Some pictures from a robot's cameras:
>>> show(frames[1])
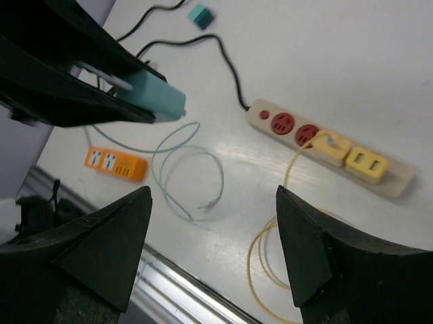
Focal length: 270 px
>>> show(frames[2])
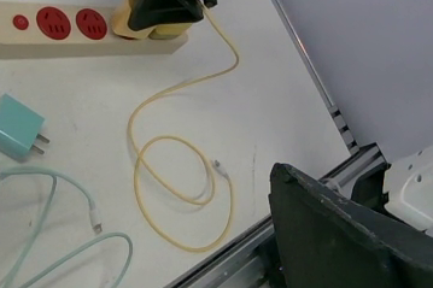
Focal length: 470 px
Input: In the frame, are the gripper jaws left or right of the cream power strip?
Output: right
